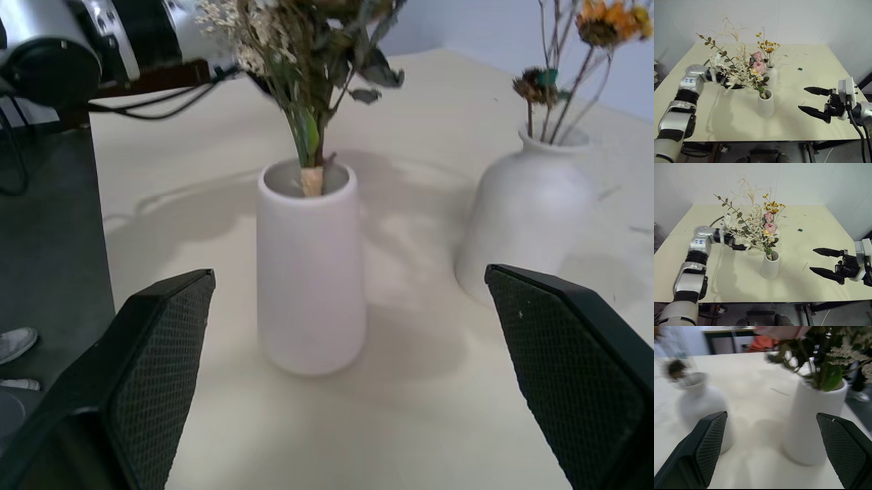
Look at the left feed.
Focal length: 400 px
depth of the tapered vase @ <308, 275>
I'd say 9.0 inches.
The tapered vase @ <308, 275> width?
I'd say 2.6 inches.
